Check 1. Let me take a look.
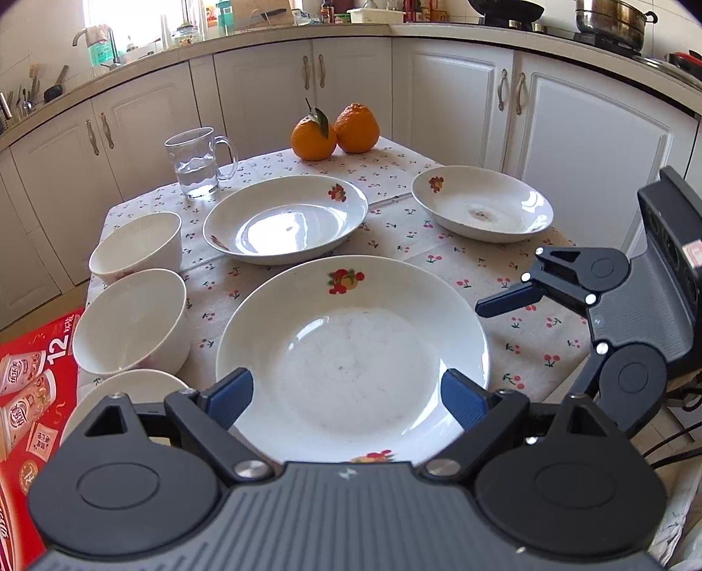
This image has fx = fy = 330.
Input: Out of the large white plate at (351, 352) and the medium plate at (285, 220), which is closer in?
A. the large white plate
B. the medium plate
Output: A
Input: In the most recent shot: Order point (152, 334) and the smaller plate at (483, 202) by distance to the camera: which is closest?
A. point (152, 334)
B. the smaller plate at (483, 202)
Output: A
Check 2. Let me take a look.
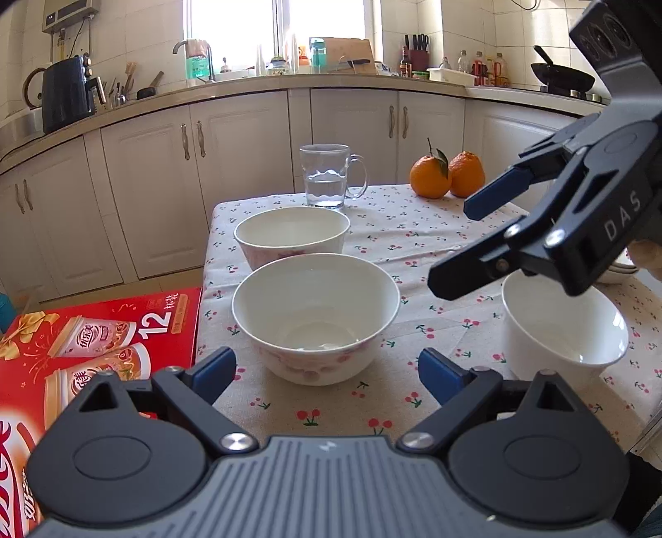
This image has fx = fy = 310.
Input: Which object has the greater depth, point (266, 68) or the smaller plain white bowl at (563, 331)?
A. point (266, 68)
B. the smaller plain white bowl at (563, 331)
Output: A
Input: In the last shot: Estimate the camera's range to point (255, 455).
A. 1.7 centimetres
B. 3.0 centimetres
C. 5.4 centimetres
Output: C
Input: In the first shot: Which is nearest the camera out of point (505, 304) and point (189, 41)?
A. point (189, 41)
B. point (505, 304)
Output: B
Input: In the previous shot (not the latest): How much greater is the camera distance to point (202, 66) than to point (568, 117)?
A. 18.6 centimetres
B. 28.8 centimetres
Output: A
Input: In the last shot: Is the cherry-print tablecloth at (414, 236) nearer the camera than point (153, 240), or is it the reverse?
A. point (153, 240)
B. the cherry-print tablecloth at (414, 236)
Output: B
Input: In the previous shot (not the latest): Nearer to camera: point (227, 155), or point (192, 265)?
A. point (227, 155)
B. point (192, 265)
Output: B
